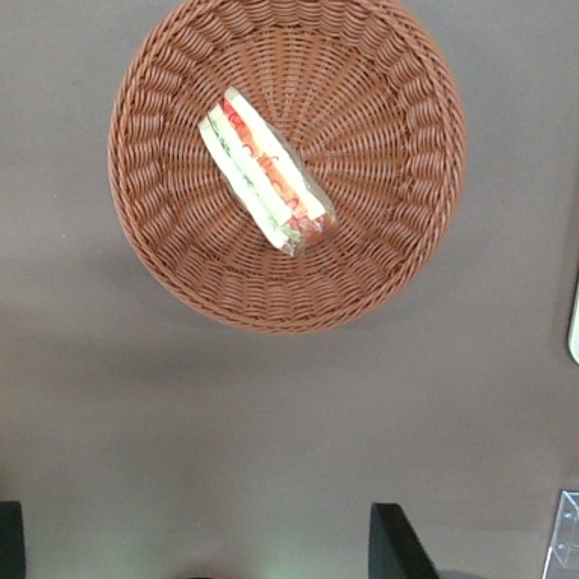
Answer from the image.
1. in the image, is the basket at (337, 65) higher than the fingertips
yes
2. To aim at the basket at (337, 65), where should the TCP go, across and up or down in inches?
right by 3.6 inches and up by 8.3 inches
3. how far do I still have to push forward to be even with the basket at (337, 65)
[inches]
14.6 inches
